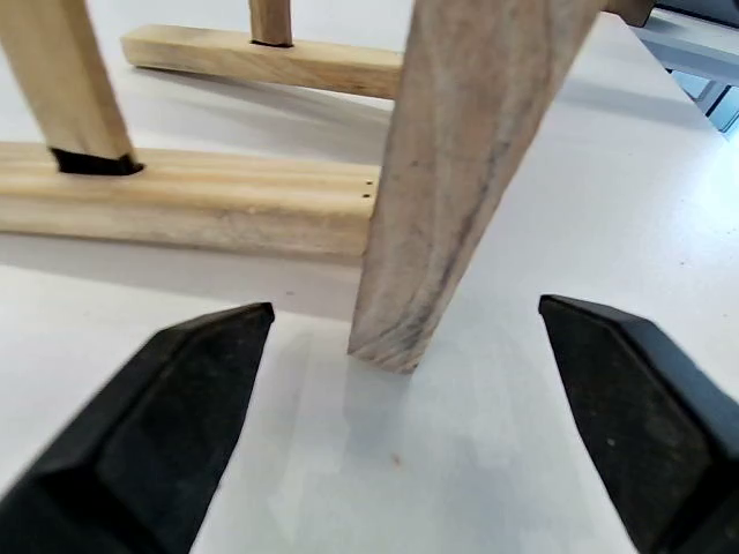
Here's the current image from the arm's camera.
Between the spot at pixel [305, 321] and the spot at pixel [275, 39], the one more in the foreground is the spot at pixel [305, 321].
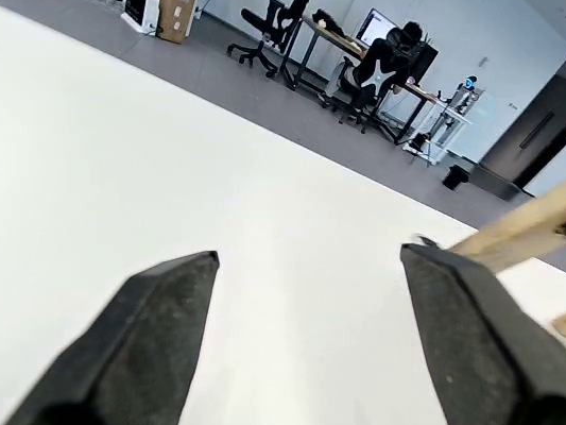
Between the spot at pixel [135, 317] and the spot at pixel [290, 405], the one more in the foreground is the spot at pixel [135, 317].
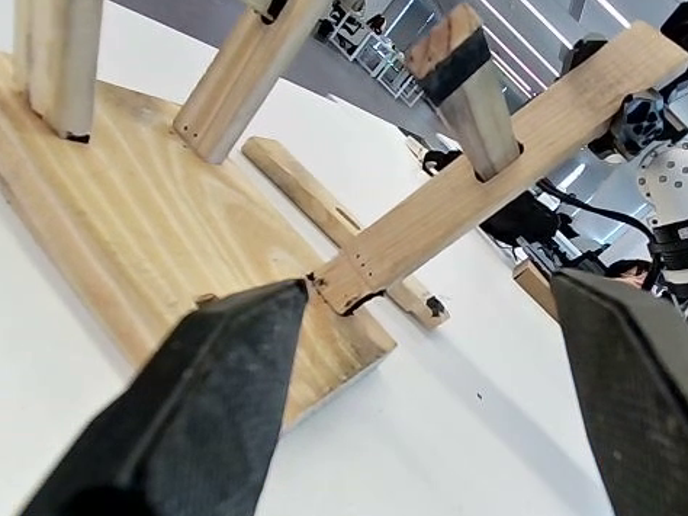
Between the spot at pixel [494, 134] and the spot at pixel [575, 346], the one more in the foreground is the spot at pixel [575, 346].
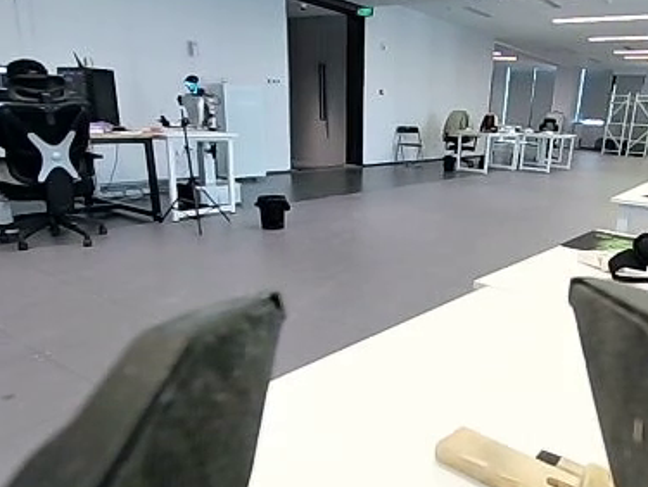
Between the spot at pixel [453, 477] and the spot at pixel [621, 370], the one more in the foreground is the spot at pixel [621, 370].
